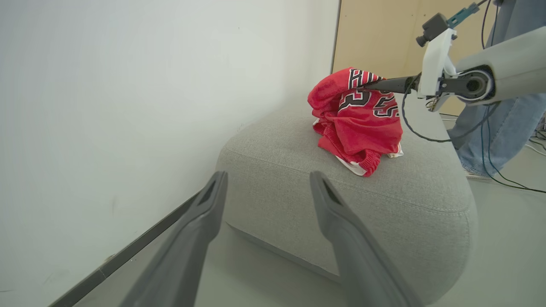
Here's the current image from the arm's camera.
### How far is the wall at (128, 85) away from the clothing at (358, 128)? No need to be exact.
Around 561 mm, point to point.

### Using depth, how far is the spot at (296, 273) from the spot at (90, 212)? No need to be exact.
About 572 mm.

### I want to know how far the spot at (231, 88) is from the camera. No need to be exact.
Approximately 867 mm.

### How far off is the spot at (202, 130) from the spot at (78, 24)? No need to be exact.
About 447 mm, straight-line.

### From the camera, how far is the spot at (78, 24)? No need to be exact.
That's 403 mm.

